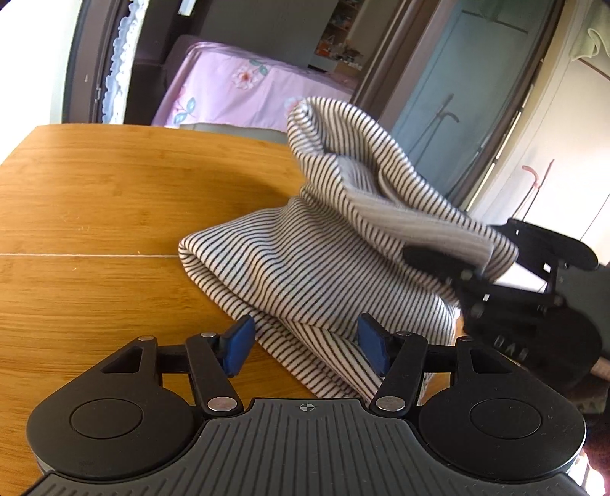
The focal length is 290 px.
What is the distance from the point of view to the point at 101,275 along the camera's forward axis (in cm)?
15.2

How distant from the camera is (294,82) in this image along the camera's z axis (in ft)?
3.79

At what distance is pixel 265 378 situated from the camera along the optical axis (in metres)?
0.15

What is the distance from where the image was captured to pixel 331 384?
143mm

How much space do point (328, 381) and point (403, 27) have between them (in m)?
0.90

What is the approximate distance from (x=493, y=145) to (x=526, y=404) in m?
1.58

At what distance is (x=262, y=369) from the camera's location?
15.5cm

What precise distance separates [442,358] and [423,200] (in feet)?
0.33

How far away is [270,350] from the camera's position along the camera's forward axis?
158 millimetres

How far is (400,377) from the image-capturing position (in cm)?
7.0

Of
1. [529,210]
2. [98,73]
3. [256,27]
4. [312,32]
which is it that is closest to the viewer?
[98,73]

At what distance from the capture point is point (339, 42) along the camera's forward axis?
117.58 inches

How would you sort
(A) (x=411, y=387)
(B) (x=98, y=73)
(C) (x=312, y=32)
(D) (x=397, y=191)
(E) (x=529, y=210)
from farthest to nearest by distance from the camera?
1. (C) (x=312, y=32)
2. (E) (x=529, y=210)
3. (B) (x=98, y=73)
4. (D) (x=397, y=191)
5. (A) (x=411, y=387)

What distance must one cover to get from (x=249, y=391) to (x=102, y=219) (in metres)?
0.17

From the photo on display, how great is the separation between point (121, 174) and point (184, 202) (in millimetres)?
81

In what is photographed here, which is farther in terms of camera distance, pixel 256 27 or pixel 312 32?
pixel 312 32

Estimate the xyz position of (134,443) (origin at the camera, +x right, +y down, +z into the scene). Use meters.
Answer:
(-0.036, 0.041, 0.041)

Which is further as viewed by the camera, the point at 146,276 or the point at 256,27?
the point at 256,27

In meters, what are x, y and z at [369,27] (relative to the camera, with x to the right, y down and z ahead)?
(0.807, -2.821, 2.707)

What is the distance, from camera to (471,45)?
3.539ft

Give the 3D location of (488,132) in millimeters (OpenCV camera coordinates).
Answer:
(967, -621, 1181)

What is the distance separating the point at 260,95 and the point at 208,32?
215.4 cm

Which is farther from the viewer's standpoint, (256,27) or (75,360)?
(256,27)
